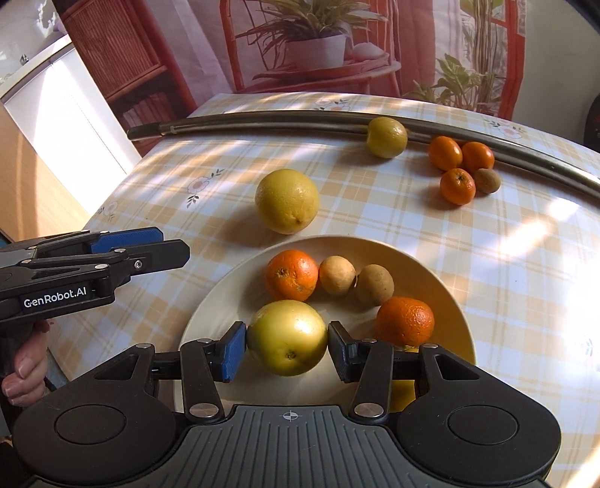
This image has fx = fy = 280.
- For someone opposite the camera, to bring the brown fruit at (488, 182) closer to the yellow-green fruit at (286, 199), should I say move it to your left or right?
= right
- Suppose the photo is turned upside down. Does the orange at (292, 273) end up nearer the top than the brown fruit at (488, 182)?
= yes
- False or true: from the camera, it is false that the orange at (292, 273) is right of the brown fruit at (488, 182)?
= true
